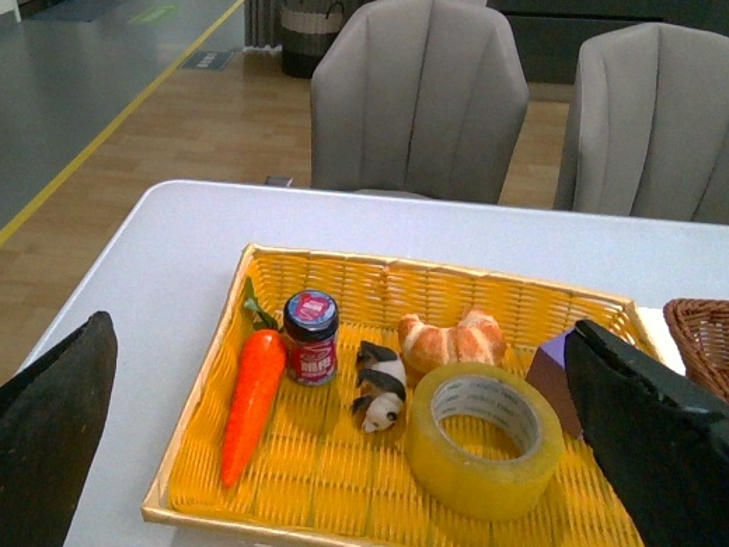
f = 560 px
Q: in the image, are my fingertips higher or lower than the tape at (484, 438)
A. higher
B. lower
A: A
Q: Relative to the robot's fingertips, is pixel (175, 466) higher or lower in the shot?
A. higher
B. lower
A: B
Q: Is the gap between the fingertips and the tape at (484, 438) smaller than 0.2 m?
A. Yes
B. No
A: B
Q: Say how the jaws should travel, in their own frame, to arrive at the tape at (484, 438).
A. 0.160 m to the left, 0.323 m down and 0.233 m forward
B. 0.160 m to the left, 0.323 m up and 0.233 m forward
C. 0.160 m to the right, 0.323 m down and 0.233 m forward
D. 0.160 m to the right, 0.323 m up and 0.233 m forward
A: C
